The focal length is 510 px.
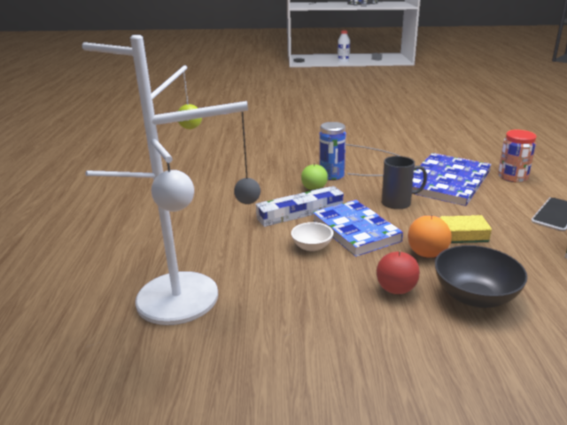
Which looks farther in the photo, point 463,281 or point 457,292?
point 463,281

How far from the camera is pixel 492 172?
4.396ft

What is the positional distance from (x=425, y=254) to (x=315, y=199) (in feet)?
0.955

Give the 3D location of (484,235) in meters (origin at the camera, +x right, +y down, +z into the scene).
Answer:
(0.411, 0.048, 1.017)

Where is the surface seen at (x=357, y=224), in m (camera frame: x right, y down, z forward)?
(0.157, 0.025, 1.064)

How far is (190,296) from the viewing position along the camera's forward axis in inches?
34.62

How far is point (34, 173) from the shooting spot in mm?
1415

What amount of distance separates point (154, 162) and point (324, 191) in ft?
1.640

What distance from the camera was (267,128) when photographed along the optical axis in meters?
1.703

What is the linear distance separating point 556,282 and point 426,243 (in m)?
0.242

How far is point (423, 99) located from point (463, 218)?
41.44 inches

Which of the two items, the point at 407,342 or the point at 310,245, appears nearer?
the point at 407,342

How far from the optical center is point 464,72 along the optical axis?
239.3cm

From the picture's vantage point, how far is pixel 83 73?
247.9 cm

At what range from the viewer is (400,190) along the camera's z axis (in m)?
1.143

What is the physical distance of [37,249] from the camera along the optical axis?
106.1 centimetres

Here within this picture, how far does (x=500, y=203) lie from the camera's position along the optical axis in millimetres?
1179

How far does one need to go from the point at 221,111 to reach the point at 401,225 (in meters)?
0.529

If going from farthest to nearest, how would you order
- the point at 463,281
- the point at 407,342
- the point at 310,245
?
the point at 310,245 > the point at 463,281 > the point at 407,342

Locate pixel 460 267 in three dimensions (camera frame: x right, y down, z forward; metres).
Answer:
(0.325, 0.102, 0.915)

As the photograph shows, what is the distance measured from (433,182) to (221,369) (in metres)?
0.743

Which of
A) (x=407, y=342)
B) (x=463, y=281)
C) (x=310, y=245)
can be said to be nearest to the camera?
(x=407, y=342)
